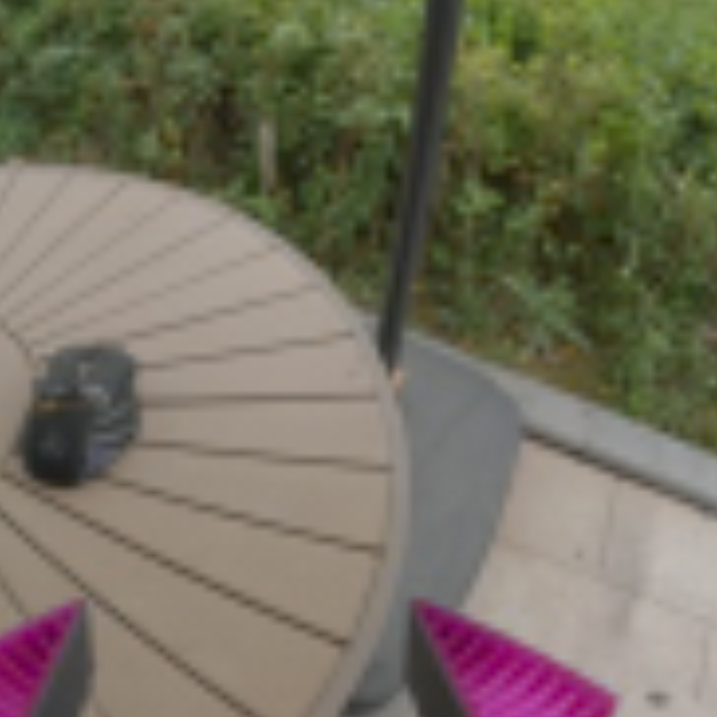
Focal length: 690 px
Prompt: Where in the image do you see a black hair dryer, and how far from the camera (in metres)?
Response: I can't find the black hair dryer in this picture.

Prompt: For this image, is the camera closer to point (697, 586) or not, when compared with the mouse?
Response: no

